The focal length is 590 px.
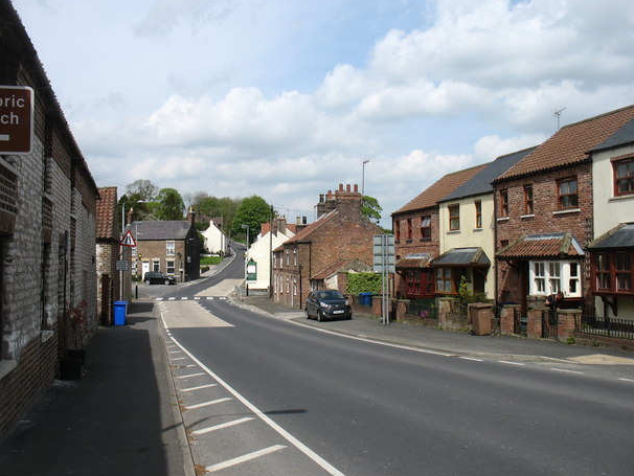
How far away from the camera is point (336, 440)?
7901mm

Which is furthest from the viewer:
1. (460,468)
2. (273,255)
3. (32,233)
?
(273,255)

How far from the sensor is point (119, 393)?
11034 mm

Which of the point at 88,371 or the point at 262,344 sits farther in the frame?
the point at 262,344

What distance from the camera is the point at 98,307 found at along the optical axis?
89.8 feet

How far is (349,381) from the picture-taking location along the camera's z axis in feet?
41.7

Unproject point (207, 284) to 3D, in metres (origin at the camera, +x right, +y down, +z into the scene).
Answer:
(-14.47, 6.10, 77.88)

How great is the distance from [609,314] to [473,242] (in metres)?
10.0

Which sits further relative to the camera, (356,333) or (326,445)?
(356,333)

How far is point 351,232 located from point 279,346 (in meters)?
26.1

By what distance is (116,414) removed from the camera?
923 cm

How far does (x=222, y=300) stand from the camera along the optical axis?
2131 inches

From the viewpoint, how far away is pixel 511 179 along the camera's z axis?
2614 centimetres

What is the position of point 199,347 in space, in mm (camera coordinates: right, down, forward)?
(-4054, 3785, 20269)

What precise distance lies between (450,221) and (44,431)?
27107 mm

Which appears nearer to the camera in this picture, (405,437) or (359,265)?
(405,437)

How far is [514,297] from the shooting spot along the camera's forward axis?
85.6 feet

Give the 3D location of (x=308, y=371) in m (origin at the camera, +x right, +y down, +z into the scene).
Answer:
(-0.21, 3.23, 14.18)

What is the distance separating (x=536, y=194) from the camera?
24530 millimetres

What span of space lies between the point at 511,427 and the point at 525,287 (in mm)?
18308

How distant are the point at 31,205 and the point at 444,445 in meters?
7.22

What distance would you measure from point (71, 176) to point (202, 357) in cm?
643

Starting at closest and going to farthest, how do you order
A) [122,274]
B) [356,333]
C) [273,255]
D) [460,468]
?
[460,468]
[356,333]
[122,274]
[273,255]
